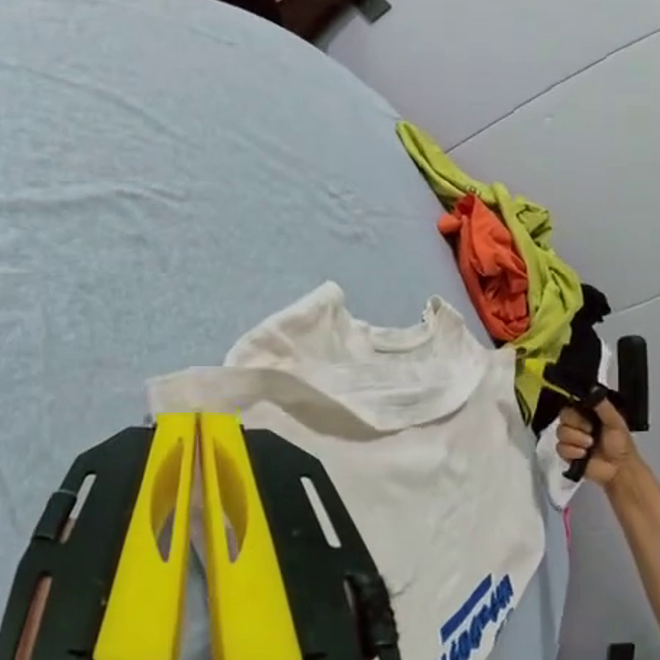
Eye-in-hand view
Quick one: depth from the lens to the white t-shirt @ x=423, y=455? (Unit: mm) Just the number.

432

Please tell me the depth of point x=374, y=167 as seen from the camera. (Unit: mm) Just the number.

694

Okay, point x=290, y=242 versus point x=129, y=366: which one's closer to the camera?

point x=129, y=366

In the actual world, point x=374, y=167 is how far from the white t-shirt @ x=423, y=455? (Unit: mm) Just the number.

481

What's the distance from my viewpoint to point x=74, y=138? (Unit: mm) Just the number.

267

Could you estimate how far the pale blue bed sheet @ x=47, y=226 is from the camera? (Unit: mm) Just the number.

221

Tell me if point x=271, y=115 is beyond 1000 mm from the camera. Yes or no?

no

